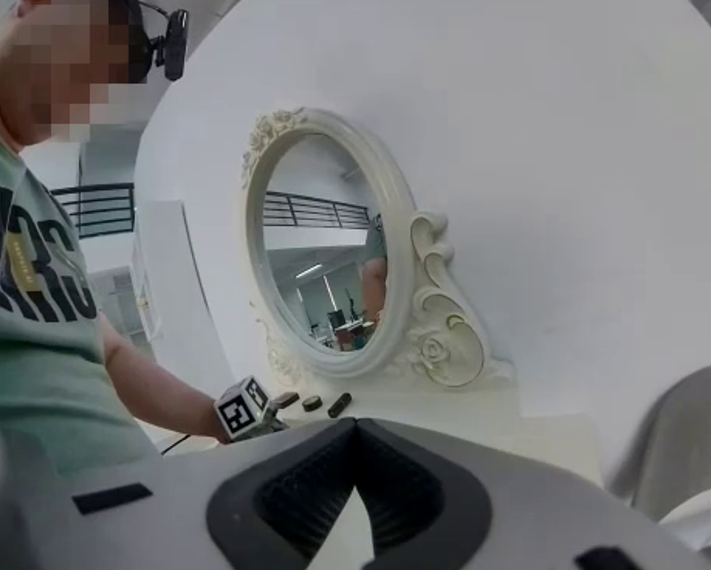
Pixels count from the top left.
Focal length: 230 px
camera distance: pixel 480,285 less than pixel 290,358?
Yes
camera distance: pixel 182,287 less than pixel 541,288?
No
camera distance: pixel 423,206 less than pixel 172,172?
Yes
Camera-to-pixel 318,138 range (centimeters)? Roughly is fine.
51 centimetres
